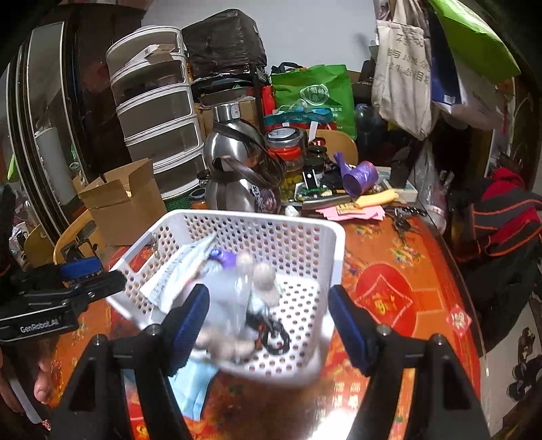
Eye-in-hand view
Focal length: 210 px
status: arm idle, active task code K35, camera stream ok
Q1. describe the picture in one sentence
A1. A cluttered table with a patterned orange-red cover holds a white basket of mixed items, with a cardboard box, jars, bags and a stack of drawers behind it and black gripper fingers in front.

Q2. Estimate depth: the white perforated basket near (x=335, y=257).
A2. roughly 22.1 cm

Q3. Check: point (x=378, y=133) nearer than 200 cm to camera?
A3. yes

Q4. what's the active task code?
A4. The active task code is K35.

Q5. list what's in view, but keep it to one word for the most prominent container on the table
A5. basket

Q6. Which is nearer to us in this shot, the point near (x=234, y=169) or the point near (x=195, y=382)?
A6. the point near (x=195, y=382)

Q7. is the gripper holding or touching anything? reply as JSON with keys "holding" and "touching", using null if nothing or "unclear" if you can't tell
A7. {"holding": null, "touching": "unclear"}

